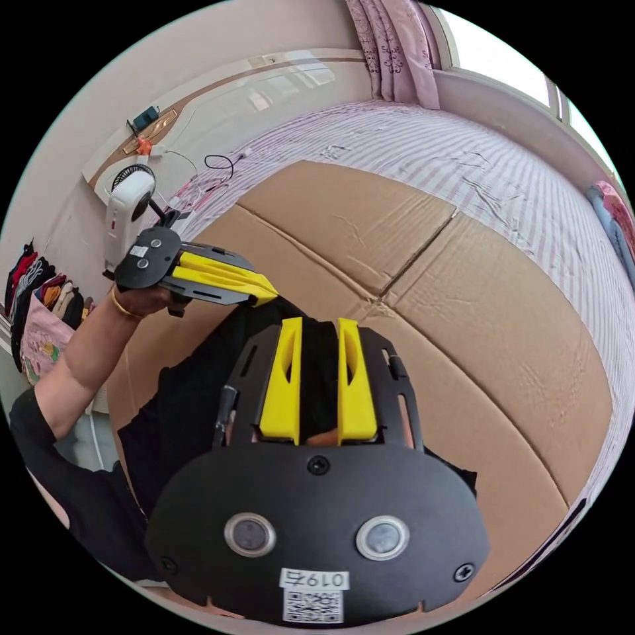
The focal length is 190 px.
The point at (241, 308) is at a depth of 0.303 metres.
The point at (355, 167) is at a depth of 0.478 metres.
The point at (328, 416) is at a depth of 0.216 metres.
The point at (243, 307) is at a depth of 0.302 metres.
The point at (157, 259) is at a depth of 0.180 metres.
